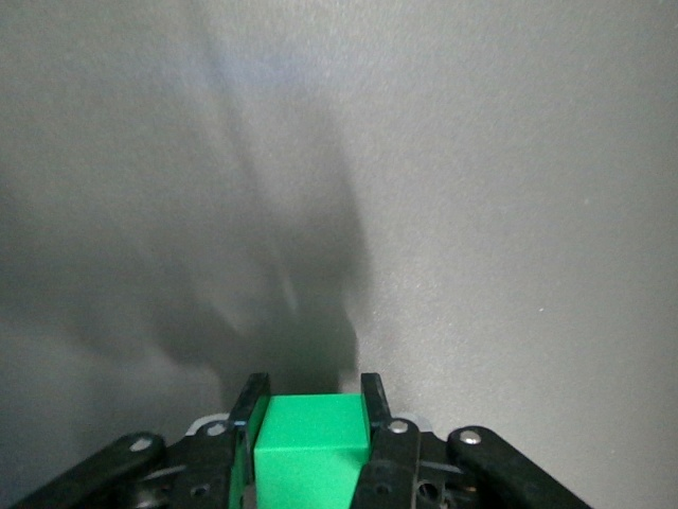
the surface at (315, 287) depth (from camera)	158 millimeters
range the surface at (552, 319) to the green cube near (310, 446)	117 millimeters
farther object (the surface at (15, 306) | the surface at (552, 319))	the surface at (552, 319)
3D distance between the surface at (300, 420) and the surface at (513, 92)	138 millimeters
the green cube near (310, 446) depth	125 millimeters
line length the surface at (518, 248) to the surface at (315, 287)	83 millimeters
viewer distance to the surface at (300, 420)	138 millimeters
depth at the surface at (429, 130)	147 millimeters
